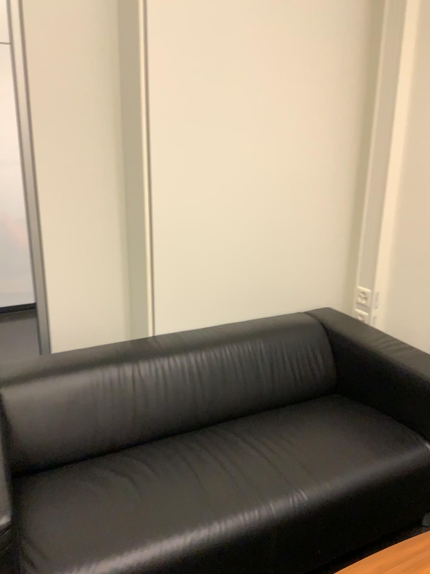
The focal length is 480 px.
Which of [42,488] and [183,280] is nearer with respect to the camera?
[42,488]

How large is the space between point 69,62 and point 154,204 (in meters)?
0.64

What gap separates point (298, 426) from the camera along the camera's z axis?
75.6 inches

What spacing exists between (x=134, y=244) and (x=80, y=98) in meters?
0.64

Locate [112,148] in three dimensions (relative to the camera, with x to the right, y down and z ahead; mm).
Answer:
(-432, -560, 2020)

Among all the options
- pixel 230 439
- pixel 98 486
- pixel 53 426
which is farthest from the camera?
pixel 230 439

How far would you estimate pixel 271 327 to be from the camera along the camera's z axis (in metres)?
2.17

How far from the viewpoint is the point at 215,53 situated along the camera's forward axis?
73.9 inches

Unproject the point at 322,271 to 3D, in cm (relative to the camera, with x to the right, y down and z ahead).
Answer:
(55, -5, 241)

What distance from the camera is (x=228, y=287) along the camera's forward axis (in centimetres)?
219

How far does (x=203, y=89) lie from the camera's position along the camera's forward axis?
1.89 metres

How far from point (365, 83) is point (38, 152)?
144 centimetres

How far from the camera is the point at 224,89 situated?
193cm

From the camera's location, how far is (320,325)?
7.43 ft

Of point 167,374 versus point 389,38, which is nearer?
point 167,374

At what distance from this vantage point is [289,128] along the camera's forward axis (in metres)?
2.11

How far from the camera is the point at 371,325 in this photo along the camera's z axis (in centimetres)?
231

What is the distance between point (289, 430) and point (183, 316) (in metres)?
0.65

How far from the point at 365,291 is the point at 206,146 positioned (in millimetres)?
1033

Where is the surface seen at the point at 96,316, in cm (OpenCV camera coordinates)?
(-54, 16, 220)

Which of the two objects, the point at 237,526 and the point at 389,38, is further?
the point at 389,38

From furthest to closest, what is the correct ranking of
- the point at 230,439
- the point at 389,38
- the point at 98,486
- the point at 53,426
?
the point at 389,38
the point at 230,439
the point at 53,426
the point at 98,486

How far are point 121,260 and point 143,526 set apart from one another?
1171 millimetres
